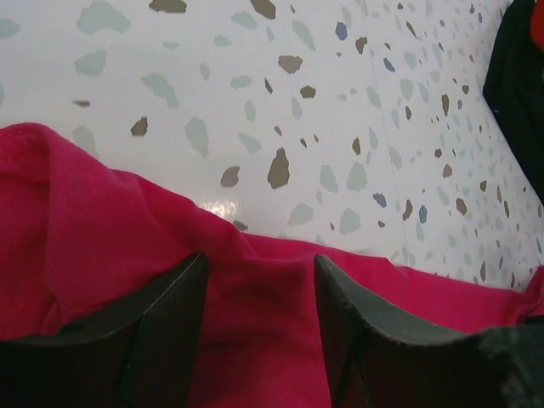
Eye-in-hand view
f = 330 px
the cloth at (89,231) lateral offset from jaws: 0.059 m left
